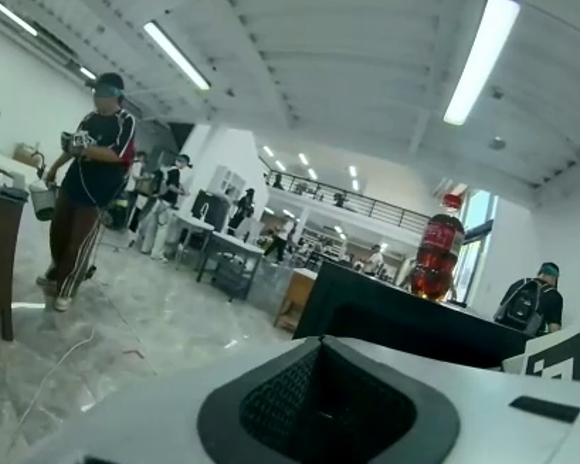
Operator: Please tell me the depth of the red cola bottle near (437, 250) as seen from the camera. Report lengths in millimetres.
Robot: The camera is separated from the red cola bottle near (437, 250) by 249 millimetres.
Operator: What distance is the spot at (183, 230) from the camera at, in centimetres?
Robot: From the lens, the spot at (183, 230) is about 333.6 centimetres away.
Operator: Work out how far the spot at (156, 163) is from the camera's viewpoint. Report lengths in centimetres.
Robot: From where the picture was taken, the spot at (156, 163) is about 442.4 centimetres away.
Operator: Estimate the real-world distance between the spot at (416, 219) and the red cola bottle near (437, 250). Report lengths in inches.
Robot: The spot at (416, 219) and the red cola bottle near (437, 250) are 194.7 inches apart.
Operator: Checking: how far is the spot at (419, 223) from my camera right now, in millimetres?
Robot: Seen from the camera, the spot at (419, 223) lies at a depth of 4302 millimetres.
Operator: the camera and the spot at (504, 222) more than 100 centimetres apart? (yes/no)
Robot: Yes.
